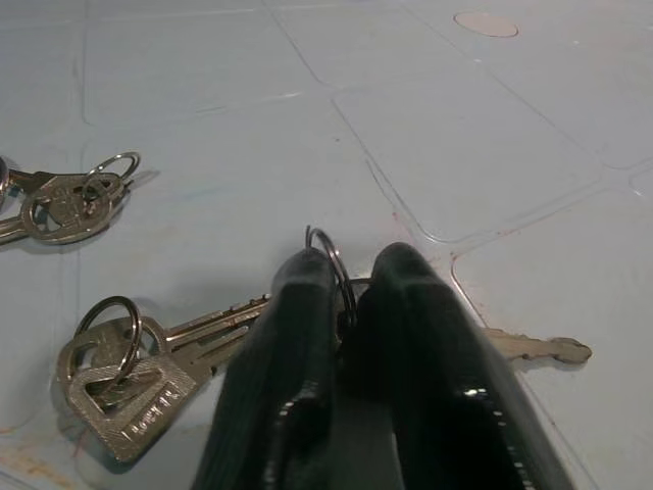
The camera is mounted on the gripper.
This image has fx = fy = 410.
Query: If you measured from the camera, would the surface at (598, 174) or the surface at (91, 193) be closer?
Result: The nearer one is the surface at (91, 193).
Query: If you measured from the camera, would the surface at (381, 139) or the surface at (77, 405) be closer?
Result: The nearer one is the surface at (77, 405).
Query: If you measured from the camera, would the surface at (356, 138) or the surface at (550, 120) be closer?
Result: The nearer one is the surface at (356, 138).
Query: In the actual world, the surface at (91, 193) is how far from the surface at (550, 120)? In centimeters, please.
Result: I get 22.7 cm.
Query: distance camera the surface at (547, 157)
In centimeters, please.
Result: 20.0 cm from the camera.
